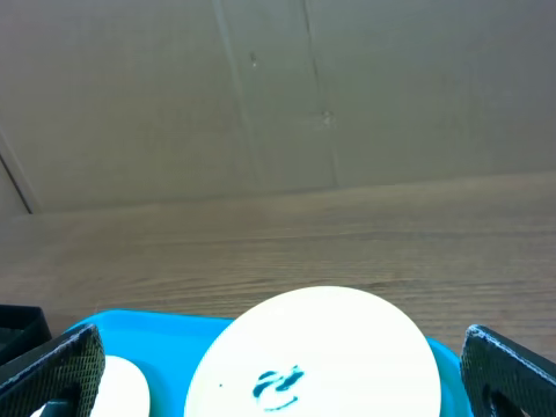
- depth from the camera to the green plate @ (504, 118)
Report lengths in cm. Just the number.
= can't see any green plate
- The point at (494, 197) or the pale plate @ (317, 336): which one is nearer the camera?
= pale plate @ (317, 336)
